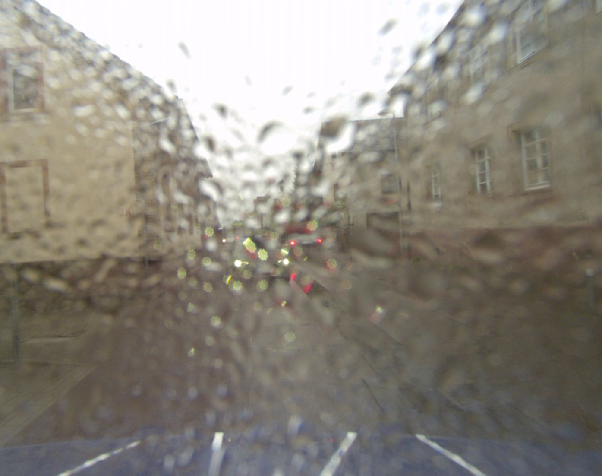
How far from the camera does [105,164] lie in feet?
31.0

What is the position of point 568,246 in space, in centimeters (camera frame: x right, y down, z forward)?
(511, 17, 908)

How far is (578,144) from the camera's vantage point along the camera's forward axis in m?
8.73

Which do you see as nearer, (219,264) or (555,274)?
(555,274)

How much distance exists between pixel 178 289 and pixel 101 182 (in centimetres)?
412

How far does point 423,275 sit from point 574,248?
15.1 feet

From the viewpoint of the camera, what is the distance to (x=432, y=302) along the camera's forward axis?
8.91 meters

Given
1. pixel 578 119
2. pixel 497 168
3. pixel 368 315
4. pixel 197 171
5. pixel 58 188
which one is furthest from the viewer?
pixel 197 171

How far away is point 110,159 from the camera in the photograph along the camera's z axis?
31.1ft

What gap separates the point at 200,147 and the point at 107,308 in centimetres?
697

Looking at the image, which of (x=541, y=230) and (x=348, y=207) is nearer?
(x=541, y=230)

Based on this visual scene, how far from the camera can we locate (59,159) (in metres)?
9.25

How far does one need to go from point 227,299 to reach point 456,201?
25.9 ft

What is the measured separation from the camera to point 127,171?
956 centimetres

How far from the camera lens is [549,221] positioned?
31.4 ft

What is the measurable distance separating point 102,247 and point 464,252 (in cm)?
1050

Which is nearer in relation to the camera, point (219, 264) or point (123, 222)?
point (123, 222)

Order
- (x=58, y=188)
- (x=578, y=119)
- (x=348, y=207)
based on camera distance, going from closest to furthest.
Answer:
(x=578, y=119)
(x=58, y=188)
(x=348, y=207)

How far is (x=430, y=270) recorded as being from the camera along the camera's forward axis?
1428 cm

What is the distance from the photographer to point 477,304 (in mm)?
8482

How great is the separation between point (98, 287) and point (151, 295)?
4.69 feet

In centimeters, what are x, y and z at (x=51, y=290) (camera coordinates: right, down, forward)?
(-634, 134, 890)

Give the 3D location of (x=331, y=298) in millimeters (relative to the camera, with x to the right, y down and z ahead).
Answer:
(614, 1471, 9877)
